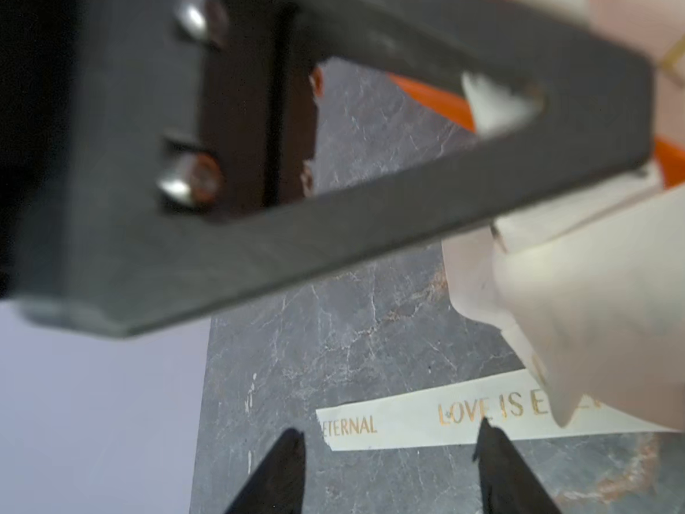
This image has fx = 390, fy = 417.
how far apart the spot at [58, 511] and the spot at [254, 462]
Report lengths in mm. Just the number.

264

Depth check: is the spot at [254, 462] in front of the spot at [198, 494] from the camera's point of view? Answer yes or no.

yes

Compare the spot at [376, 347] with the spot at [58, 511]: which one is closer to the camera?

spot at [376, 347]

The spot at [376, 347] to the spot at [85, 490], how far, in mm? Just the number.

434

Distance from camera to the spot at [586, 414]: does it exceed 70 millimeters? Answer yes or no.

yes

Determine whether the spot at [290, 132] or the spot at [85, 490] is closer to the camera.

spot at [290, 132]

